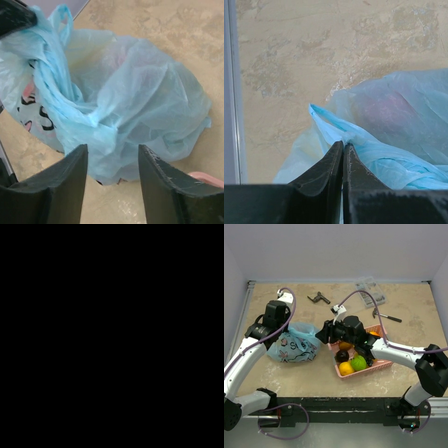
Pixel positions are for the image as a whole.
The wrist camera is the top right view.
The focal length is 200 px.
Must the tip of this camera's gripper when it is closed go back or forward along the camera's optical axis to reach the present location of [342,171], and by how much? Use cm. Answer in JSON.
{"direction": "back", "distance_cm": 3.8}

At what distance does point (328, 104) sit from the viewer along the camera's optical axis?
36.2cm

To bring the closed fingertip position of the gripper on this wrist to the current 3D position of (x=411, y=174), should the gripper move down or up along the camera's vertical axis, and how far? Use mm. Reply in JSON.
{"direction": "down", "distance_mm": 20}

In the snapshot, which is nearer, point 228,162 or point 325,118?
point 325,118

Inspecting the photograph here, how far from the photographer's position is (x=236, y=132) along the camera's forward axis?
0.458 meters

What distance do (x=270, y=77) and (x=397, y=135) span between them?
0.270m

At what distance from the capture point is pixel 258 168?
410 millimetres

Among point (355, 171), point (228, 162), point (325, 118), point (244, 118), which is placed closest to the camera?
point (355, 171)

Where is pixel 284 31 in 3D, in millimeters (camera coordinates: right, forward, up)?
(-100, 408, 160)

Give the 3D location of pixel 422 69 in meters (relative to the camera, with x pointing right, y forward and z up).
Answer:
(0.142, 0.316, 0.069)

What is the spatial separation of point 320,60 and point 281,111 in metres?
0.125

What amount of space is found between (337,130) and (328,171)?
83 mm

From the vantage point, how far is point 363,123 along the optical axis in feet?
1.105

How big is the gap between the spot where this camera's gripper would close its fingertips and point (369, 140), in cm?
2.2

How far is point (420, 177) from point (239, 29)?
0.464 m

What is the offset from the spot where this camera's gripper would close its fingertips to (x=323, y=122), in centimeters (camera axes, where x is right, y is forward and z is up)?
(-1.8, 3.7, 1.6)

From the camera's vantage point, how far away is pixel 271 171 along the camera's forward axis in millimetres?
400

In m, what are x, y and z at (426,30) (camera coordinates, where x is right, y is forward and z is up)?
(0.149, 0.317, 0.134)

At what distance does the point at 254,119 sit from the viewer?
1.377 ft

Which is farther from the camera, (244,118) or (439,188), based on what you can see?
(244,118)

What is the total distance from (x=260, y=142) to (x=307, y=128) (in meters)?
0.110

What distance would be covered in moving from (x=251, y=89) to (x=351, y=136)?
1.115 feet

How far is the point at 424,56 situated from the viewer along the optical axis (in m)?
0.316

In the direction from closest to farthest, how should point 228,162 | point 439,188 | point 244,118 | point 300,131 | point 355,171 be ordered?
1. point 355,171
2. point 439,188
3. point 300,131
4. point 244,118
5. point 228,162

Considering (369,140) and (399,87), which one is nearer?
(369,140)

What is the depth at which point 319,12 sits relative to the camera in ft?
1.265

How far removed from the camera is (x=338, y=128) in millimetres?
176
